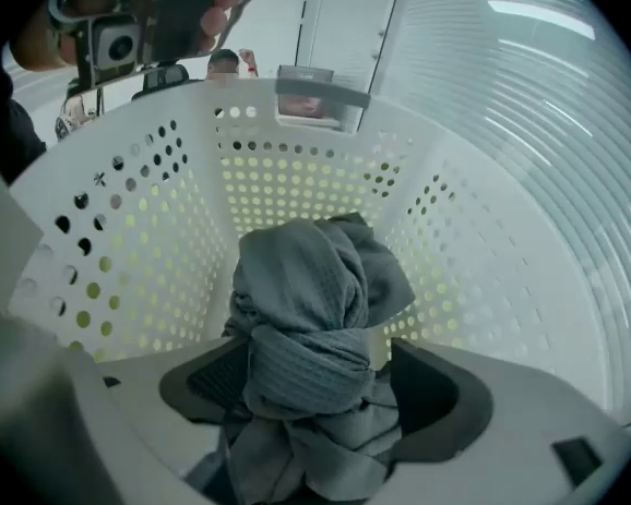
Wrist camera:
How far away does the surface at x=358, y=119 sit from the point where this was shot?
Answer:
58.8 centimetres
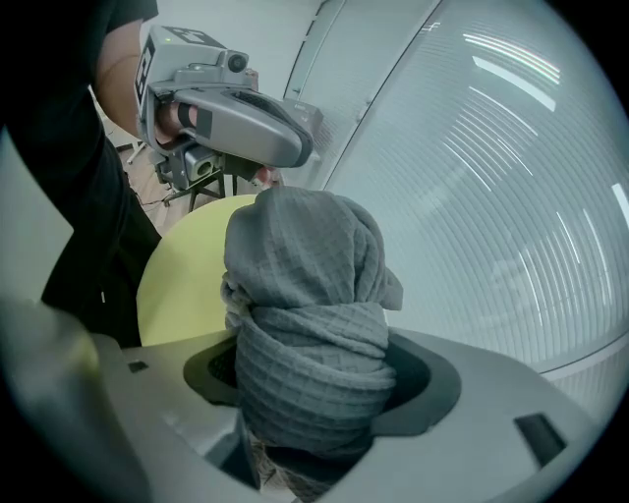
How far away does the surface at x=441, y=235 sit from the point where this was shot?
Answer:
37.9 centimetres
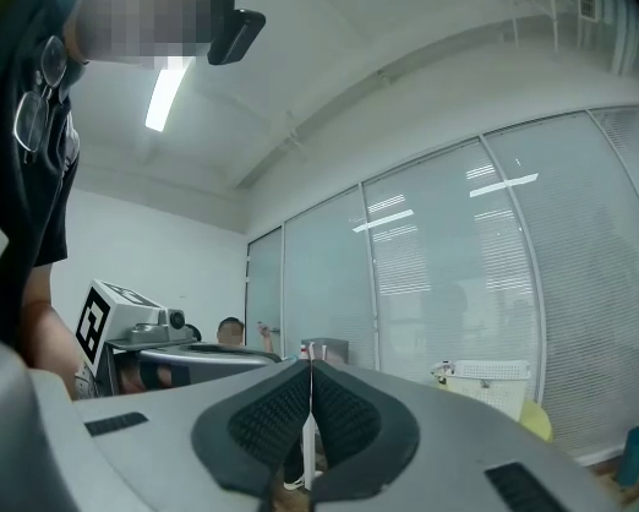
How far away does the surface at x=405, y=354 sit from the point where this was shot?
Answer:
114.6 centimetres
